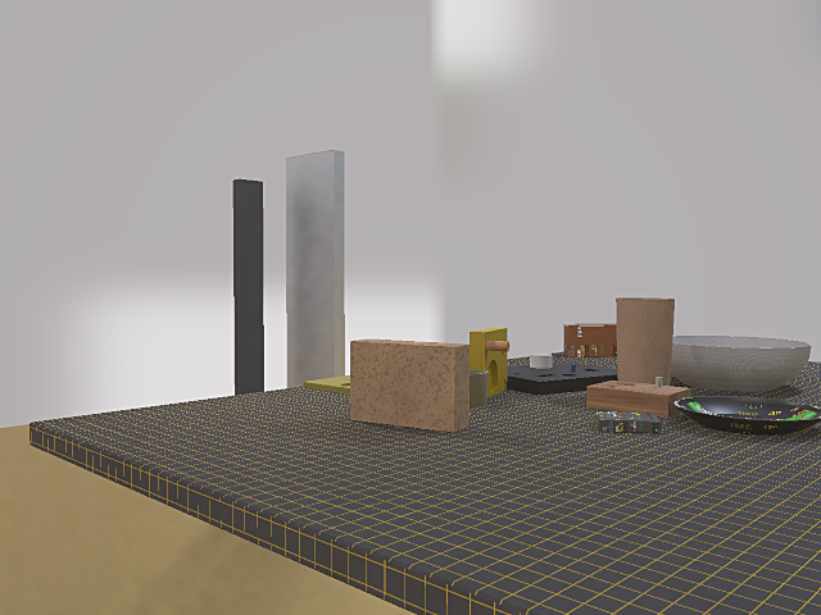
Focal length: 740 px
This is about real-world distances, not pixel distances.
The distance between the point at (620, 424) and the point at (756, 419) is 147 millimetres.
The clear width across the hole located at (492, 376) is 50 millimetres.
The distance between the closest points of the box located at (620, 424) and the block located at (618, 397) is 58 millimetres.
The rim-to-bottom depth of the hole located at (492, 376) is 7 millimetres.
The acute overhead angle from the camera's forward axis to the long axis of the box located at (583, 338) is 90 deg.
